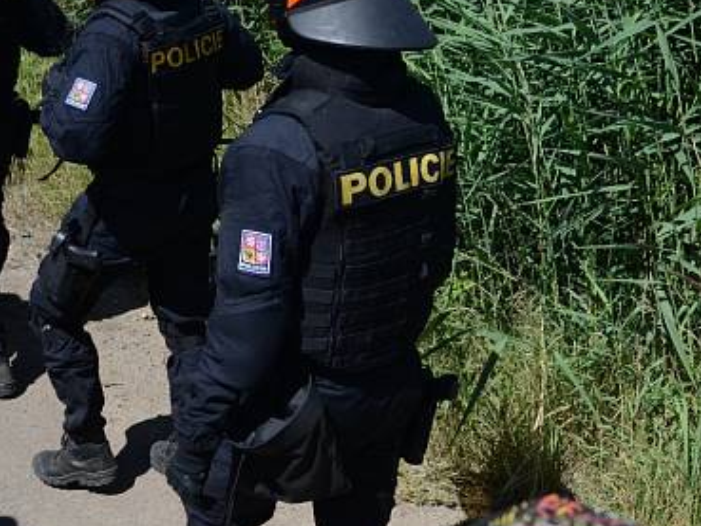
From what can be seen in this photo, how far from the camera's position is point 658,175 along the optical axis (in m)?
4.16

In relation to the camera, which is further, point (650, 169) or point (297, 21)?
point (650, 169)

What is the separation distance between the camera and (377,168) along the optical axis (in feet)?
8.95

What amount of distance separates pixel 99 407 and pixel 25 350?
1.24m

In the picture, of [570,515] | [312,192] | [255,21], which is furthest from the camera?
[255,21]

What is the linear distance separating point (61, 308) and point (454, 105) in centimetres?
162

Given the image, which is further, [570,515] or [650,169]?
[650,169]

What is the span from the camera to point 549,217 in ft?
14.4

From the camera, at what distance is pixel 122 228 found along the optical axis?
4.13 meters

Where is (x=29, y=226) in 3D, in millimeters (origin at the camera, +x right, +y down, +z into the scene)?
(-1705, -193, 6691)

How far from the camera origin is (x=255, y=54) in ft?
14.4

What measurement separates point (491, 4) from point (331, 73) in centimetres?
198

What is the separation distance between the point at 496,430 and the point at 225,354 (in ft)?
5.27

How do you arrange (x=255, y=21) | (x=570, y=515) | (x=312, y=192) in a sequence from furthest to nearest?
(x=255, y=21), (x=312, y=192), (x=570, y=515)

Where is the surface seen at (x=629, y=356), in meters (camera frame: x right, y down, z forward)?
(0.98, 0.33, 4.17)

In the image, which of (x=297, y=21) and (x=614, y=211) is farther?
(x=614, y=211)

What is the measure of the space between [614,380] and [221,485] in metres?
1.71

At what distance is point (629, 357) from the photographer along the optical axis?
416 centimetres

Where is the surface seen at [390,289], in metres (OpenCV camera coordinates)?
(0.10, 0.06, 2.85)

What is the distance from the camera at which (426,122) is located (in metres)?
2.85

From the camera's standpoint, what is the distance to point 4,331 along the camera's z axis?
5.26 meters

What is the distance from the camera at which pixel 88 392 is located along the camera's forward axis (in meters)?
4.42

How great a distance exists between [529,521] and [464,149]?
135 inches
